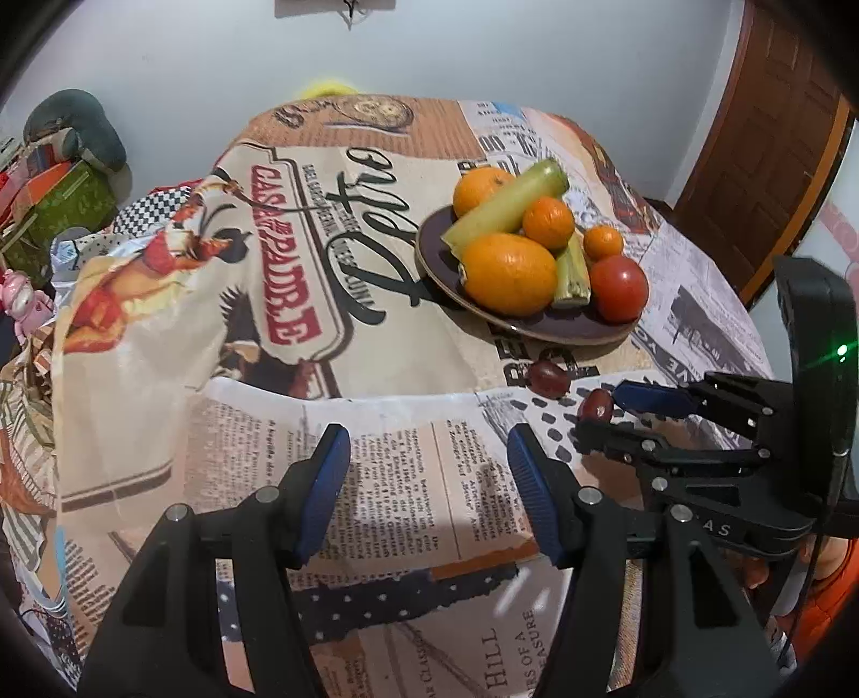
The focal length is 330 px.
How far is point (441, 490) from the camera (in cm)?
15.3
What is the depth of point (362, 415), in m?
0.175
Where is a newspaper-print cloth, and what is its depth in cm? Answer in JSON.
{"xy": [284, 282], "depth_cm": 22.8}
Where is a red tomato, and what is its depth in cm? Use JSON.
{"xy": [618, 282], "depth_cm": 19.7}
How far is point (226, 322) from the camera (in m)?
0.191
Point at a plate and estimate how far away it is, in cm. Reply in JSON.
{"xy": [577, 326], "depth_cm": 21.7}
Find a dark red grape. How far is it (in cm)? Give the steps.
Position in the image: (550, 381)
Endpoints: (538, 394), (557, 366)
Apparent size = sqrt((557 - 538)**2 + (394 - 366)**2) = 34 px
Actual size ~ 2.0 cm
Depth = focal length * actual size / apparent size = 330 * 2.0 / 34 = 19.4 cm
